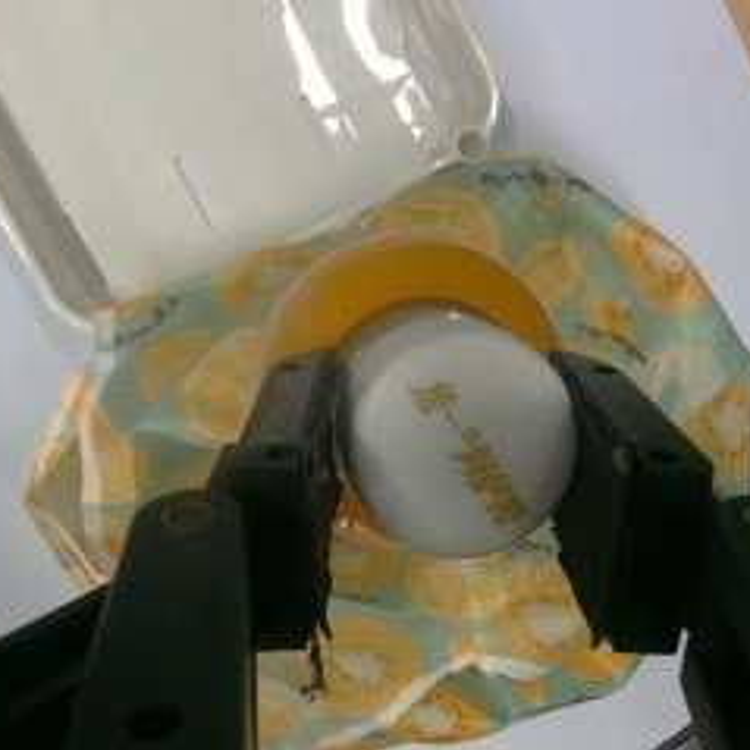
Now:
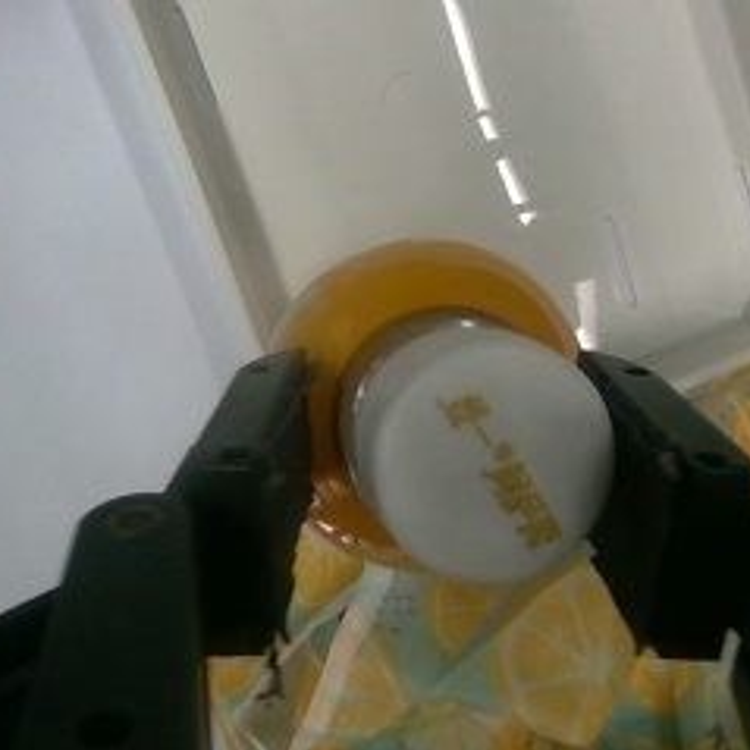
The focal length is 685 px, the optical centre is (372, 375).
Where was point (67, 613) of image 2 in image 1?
on the gripper
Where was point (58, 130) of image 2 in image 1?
out of view
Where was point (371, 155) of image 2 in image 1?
[100, 68]
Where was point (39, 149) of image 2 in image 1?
out of view
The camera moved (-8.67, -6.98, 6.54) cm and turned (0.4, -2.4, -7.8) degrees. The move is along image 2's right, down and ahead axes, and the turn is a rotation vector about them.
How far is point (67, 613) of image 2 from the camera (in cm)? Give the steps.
In image 1: it moves with the camera, so can't triangulate
Depth: about 5.6 cm
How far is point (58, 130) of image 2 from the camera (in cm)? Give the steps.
In image 1: out of view, so can't triangulate
Depth: about 22.6 cm
